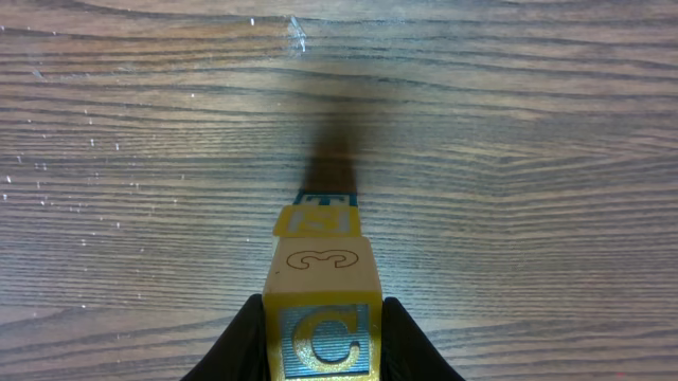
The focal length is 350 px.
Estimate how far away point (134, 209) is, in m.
0.179
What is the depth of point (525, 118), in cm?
15.4
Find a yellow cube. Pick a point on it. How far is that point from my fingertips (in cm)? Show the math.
Where the fingertips would meet: at (335, 315), depth ≈ 9.5 cm
Yellow cube: at (323, 287), depth ≈ 8.3 cm
Forward = object depth − fingertip depth = 8.3 − 9.5 = -1.2 cm
Right of the fingertips ≈ -0.3 cm
Down from the fingertips ≈ -1.1 cm
Distance = √(forward² + right² + down²) = √((-1.2)² + (-0.3)² + (-1.1)²) = 1.7 cm
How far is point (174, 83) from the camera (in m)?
0.160
